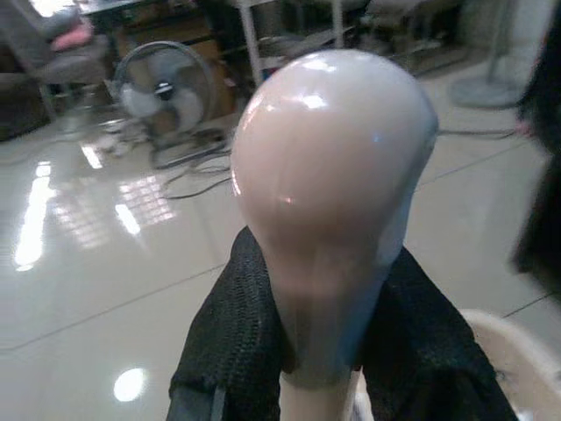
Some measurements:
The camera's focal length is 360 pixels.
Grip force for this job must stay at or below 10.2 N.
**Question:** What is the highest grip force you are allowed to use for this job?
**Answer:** 10.2 N

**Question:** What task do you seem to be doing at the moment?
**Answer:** I seem to be holding or moving a pale, glossy object with a rounded end.

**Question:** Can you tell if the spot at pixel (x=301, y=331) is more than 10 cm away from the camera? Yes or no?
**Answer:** no

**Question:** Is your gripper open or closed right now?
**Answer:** It looks closed around something, with its dark fingers on either side.

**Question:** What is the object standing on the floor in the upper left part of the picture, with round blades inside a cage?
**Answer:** It is an electric fan.

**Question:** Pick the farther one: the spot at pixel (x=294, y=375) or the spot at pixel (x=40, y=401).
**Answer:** spot at pixel (x=40, y=401)

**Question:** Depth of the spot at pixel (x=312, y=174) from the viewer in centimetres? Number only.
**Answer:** 6.8

